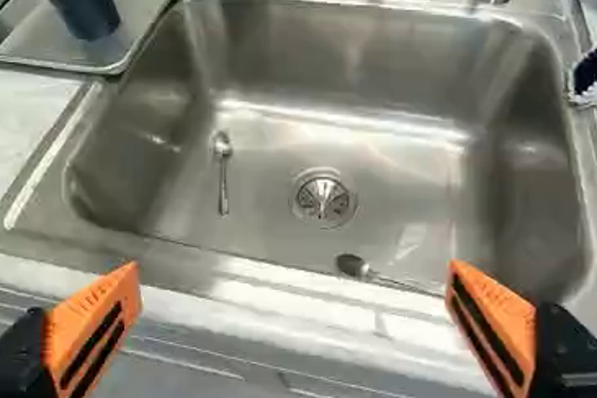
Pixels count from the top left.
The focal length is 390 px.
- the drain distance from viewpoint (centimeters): 65
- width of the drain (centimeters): 11
